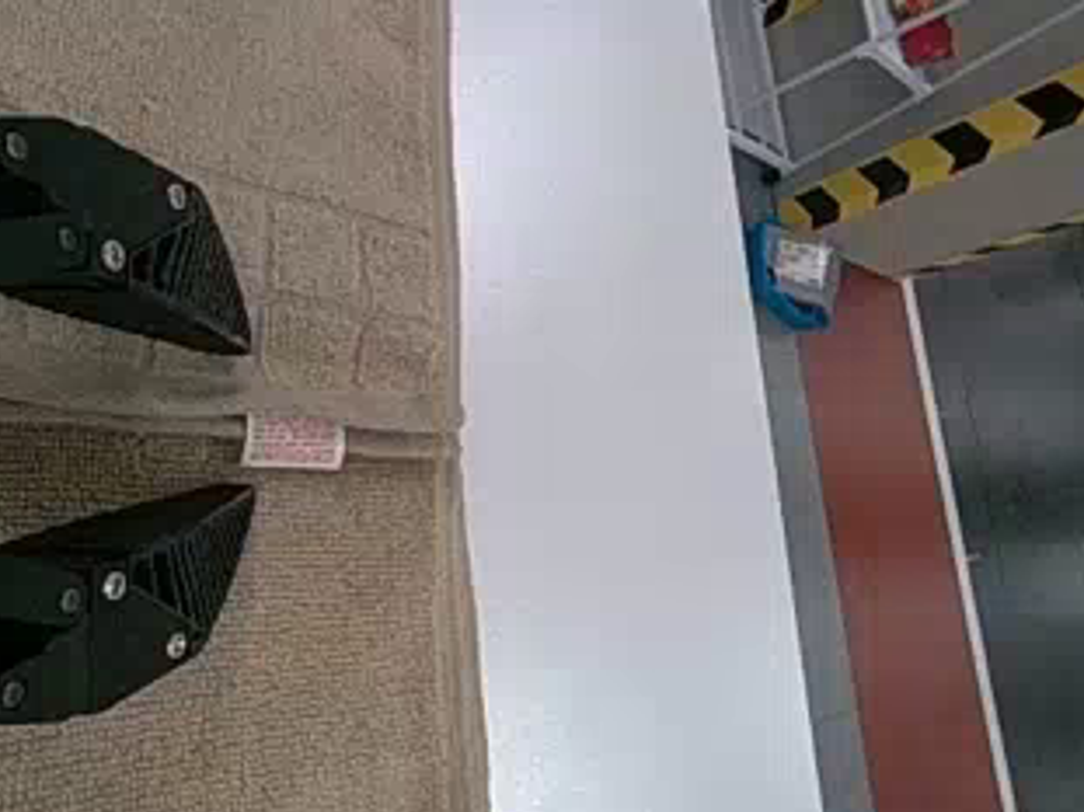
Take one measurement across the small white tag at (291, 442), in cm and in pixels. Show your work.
True size ≈ 2.6 cm
Endpoints: (245, 442), (343, 442)
Apparent size = 343 - 245 = 98 px
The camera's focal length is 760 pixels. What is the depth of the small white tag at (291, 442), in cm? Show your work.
Distance = focal length × true size / apparent size = 760 × 2.6 / 98 = 20.2 cm
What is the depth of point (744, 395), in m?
0.382
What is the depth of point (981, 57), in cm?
175.9
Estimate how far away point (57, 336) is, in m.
0.172
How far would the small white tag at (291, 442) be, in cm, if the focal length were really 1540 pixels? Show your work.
Distance = focal length × true size / apparent size = 1540 × 2.6 / 98 = 40.9 cm
